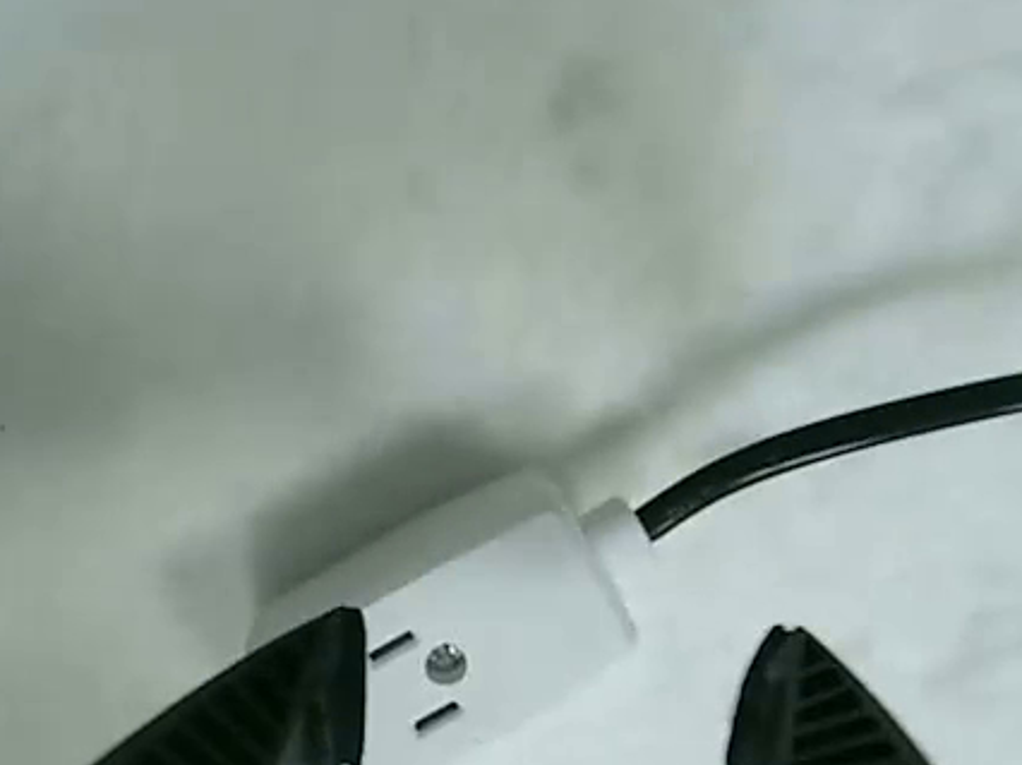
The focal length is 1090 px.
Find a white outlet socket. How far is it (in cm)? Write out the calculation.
Location: (483, 617)
Edge pixels: (409, 524), (521, 720)
Apparent size = sqrt((521 - 409)^2 + (720 - 524)^2) = 226 px
Physical size ≈ 3.5 cm
Distance from the camera = focal length * physical size / apparent size = 1090 * 3.5 / 226 = 16.9 cm
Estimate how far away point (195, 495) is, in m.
0.163
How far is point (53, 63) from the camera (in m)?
0.146
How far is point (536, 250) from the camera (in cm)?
15.7
